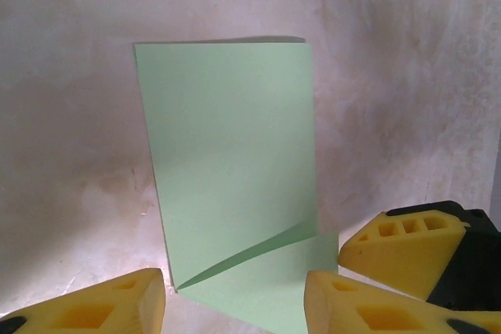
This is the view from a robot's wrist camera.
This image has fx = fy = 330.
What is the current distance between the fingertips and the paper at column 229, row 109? Roughly 7.8 centimeters.
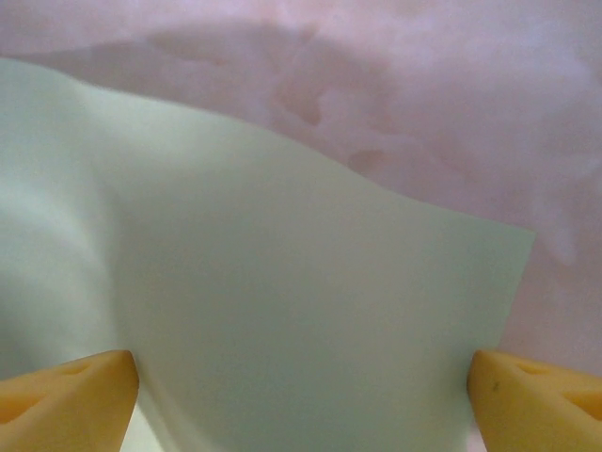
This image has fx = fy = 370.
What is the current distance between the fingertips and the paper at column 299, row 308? Roughly 1.6 centimeters.
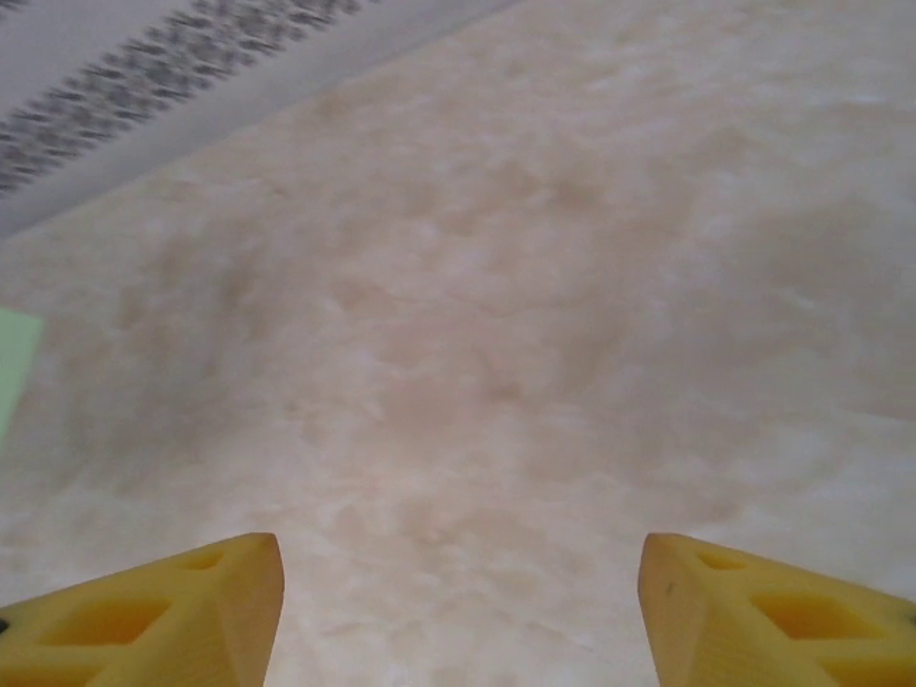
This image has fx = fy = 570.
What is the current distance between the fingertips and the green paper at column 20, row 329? Roughly 23.8 centimeters.
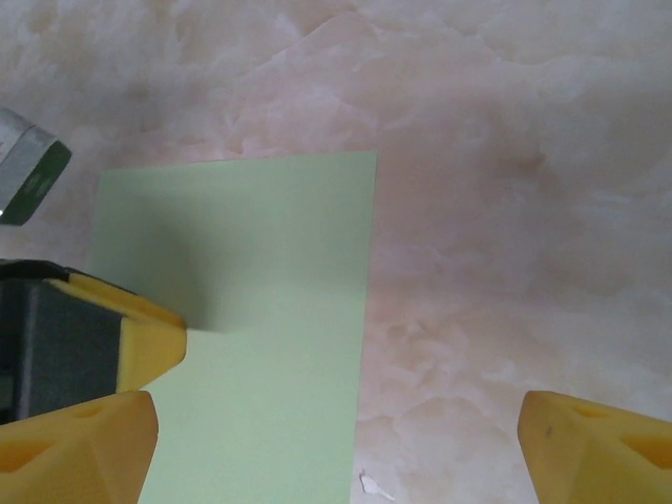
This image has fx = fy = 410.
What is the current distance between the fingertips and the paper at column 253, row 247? Roughly 14.1 centimeters.
